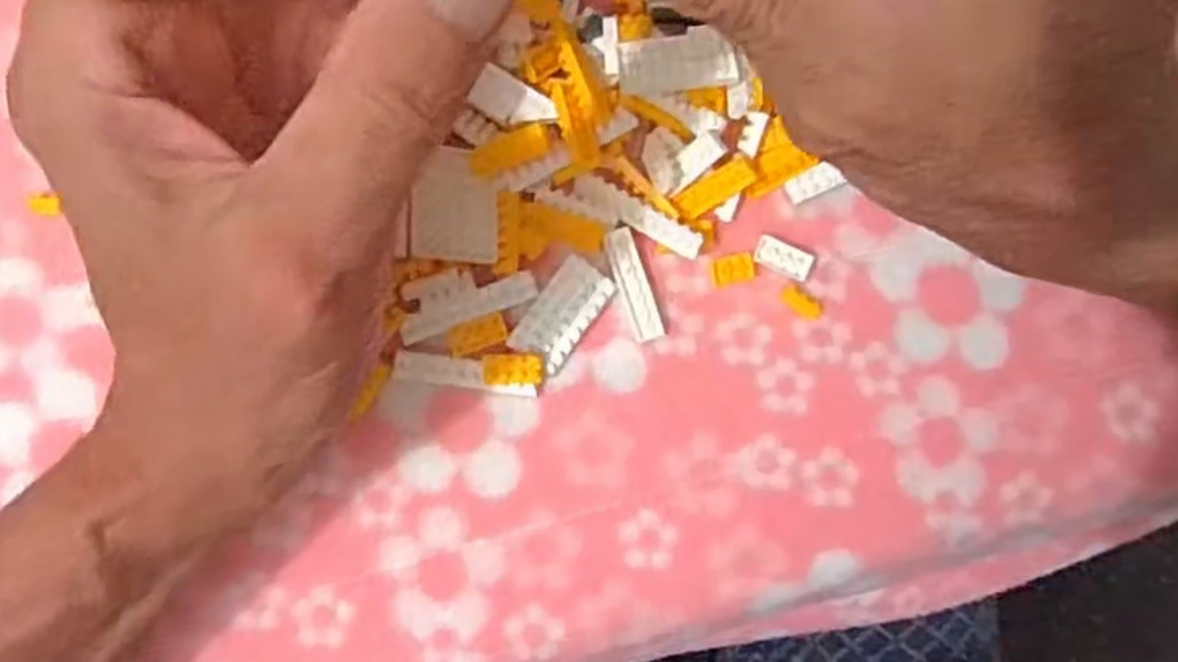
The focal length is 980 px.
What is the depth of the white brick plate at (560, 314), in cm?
27.0
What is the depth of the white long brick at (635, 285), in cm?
27.5
